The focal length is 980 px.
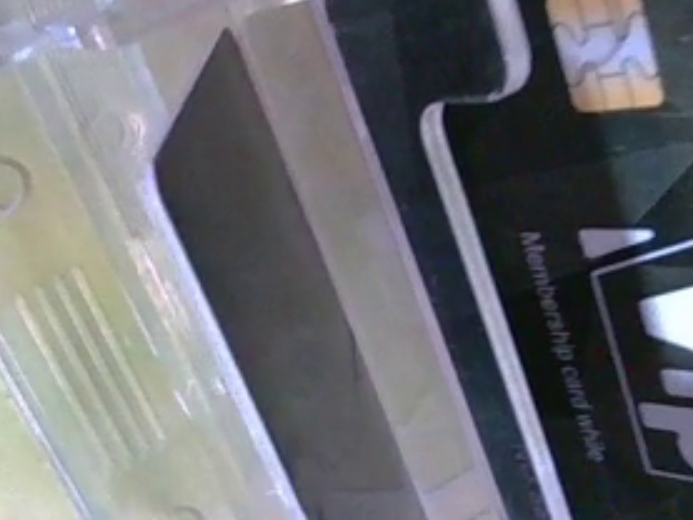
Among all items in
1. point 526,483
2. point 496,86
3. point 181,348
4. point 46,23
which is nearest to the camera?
point 496,86

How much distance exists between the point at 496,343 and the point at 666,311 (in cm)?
1.8

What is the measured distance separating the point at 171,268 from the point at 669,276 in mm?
83

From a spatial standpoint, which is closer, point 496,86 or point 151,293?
point 496,86

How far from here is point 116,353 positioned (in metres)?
0.147

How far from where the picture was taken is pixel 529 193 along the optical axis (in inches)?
3.41

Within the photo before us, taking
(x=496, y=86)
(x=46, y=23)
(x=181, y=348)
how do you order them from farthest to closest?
(x=181, y=348) → (x=46, y=23) → (x=496, y=86)

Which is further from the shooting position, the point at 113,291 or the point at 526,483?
the point at 113,291

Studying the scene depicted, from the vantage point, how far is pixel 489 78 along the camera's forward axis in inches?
3.25

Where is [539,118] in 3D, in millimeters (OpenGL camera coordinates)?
(16, 12, -82)

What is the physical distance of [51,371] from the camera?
14.5 cm

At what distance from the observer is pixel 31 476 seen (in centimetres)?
14.9

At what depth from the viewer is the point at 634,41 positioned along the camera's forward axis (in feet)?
0.246

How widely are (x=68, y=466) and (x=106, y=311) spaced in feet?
0.082

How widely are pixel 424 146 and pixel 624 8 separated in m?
0.022

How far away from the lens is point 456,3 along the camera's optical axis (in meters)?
0.080

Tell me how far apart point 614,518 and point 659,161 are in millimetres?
42

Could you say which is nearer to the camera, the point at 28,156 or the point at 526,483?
the point at 526,483

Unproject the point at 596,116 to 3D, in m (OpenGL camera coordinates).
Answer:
(0.021, 0.012, -0.080)

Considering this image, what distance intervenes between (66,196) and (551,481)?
7.8cm

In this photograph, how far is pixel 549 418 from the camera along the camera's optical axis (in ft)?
0.326

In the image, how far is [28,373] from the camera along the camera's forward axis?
14.4 cm

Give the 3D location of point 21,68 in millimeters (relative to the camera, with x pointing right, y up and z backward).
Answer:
(-44, 26, -132)
